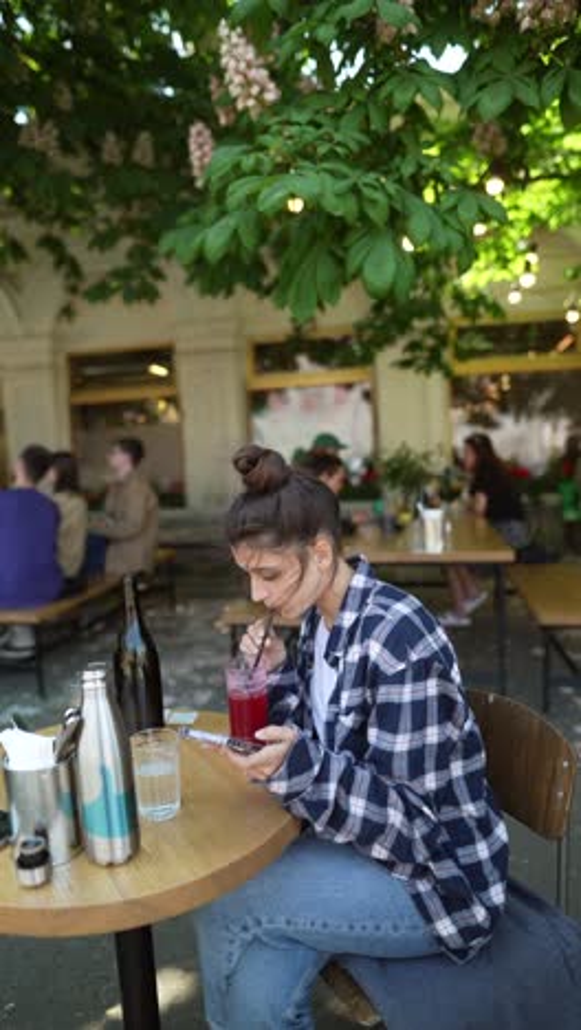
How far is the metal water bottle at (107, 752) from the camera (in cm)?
141.8
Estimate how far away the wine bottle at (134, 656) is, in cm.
193.8
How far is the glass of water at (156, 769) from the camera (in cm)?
161.8
